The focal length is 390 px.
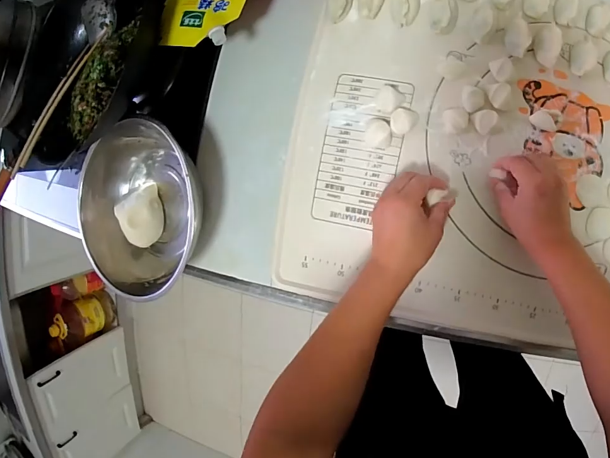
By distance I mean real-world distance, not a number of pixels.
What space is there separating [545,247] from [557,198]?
2.09 inches

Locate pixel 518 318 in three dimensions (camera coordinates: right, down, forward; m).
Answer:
(0.272, 0.118, 0.436)

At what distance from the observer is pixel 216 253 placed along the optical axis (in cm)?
58.2

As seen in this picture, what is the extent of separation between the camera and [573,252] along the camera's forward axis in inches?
12.56

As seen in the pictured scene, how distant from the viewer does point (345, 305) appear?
1.301ft

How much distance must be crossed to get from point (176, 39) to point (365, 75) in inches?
10.29

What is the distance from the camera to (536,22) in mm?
377

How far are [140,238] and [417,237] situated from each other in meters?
0.427

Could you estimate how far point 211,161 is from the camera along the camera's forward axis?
0.570 m

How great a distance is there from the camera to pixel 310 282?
53.1 centimetres

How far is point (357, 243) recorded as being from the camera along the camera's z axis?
0.501 meters

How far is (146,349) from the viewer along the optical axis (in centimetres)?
177.3

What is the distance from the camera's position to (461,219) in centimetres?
44.7

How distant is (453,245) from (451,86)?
0.663 ft

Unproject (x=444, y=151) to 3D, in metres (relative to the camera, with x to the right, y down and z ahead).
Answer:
(0.167, -0.097, 0.447)

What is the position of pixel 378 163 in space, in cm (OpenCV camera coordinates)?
(9.1, -8.3, 47.9)
